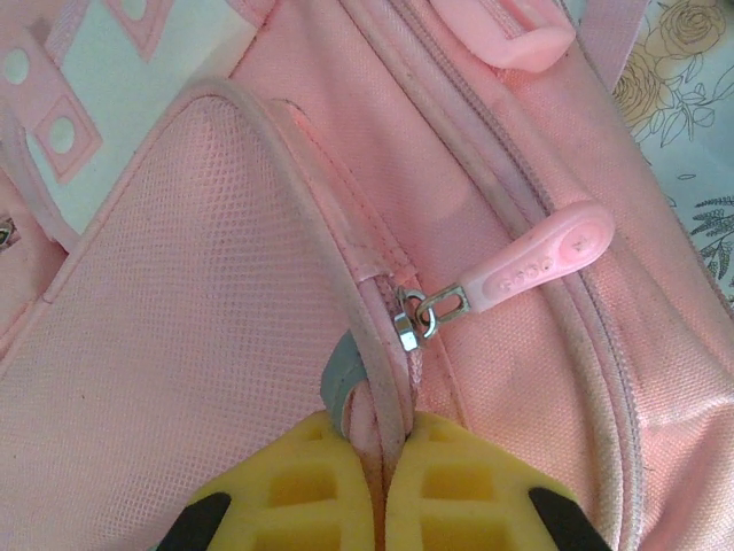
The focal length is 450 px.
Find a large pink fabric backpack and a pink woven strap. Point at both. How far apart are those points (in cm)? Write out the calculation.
Large pink fabric backpack: pixel (243, 183), depth ≈ 10.2 cm
Pink woven strap: pixel (610, 22), depth ≈ 20.4 cm
Offset across the image ≈ 16.9 cm
Depth offset = 20.4 - 10.2 = 10.2 cm
Distance = √(offset across the image² + depth offset²) = √(16.9² + 10.2²) = 19.7 cm
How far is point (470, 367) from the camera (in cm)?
9.1
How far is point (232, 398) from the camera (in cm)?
10.9
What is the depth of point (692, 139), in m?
0.202
